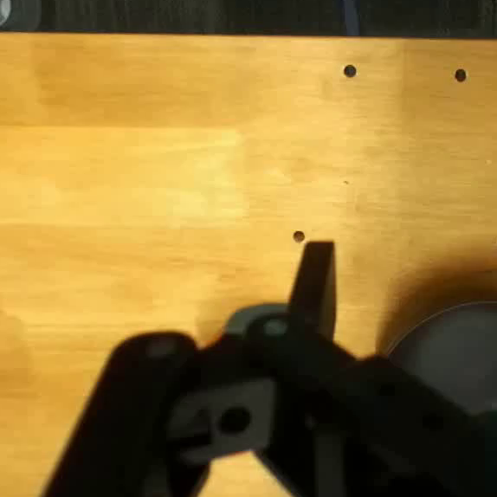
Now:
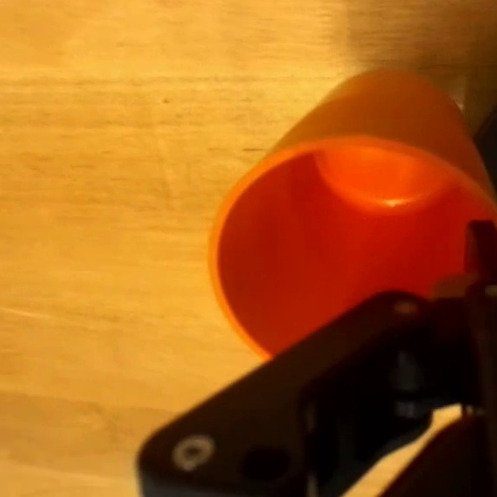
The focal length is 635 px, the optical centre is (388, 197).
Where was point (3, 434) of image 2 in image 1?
out of view
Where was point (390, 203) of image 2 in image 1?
hidden
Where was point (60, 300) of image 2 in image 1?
hidden
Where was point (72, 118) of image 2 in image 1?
hidden
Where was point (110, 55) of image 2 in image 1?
[183, 309]
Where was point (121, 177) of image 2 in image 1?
hidden
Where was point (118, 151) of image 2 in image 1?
hidden
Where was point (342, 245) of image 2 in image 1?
hidden
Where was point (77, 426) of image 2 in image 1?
out of view
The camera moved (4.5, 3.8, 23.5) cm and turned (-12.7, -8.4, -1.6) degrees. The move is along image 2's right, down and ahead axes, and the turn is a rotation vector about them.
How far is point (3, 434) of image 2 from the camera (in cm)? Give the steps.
Match in image 1: out of view, so can't triangulate
Depth ≈ 46.1 cm
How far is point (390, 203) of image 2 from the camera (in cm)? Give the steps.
Match in image 1: hidden, so can't triangulate
Depth ≈ 23.6 cm
